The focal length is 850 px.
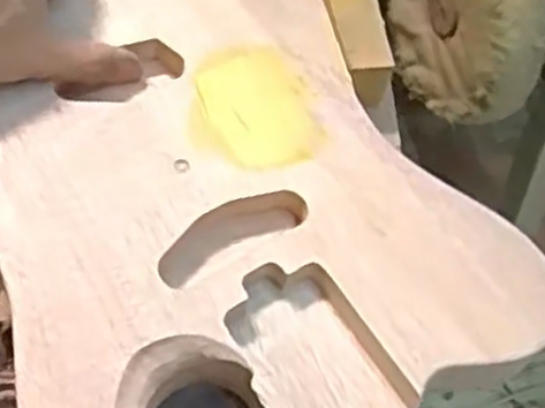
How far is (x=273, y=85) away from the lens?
0.471 m

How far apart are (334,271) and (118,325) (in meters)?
0.107

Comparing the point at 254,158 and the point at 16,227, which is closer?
the point at 16,227

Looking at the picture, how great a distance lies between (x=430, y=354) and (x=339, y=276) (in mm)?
54

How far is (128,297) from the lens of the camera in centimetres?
39.8

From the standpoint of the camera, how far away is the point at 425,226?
1.447ft

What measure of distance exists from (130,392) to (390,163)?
0.178m

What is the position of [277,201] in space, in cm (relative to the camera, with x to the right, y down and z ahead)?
(0.2, -0.2, 43.9)

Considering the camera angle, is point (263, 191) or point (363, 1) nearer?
point (263, 191)

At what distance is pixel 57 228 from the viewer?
40.7 cm

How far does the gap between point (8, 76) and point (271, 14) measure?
6.22 inches

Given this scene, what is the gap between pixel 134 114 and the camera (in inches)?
17.66

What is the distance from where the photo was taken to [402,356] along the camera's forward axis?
40.2 cm

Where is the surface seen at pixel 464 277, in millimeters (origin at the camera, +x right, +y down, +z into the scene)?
(92, 34, 427)

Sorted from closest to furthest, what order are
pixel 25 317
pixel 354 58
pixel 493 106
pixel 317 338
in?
pixel 25 317 → pixel 317 338 → pixel 354 58 → pixel 493 106

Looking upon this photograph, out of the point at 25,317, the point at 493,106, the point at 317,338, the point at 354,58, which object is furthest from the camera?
the point at 493,106

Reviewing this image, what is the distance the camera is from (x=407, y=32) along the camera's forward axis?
3.228 feet

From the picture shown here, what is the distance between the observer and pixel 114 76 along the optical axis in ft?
1.533

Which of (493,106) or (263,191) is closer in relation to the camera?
(263,191)

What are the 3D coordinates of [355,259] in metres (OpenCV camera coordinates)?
(0.040, 0.027, 0.427)

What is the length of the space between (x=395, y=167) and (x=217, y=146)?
94 mm

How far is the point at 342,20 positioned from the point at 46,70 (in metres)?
0.429

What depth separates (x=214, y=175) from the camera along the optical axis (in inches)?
17.19
